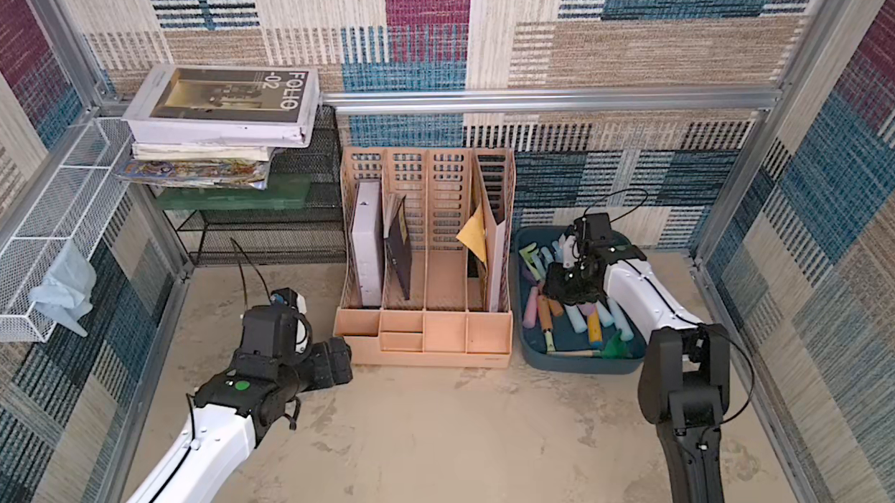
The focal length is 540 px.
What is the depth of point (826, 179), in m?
0.891
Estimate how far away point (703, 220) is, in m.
1.213
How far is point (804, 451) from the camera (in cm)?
96.3
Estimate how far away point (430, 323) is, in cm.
102.4
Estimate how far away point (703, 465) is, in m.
0.677
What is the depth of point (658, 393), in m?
0.680
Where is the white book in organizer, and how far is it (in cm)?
(368, 231), 98.4 cm
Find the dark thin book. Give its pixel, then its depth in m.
(400, 240), 1.141 m
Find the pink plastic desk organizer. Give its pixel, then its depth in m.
(429, 240), 1.221 m
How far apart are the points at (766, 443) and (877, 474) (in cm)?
16.4
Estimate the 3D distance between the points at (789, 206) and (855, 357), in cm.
29.6
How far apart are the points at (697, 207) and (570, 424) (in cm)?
58.1
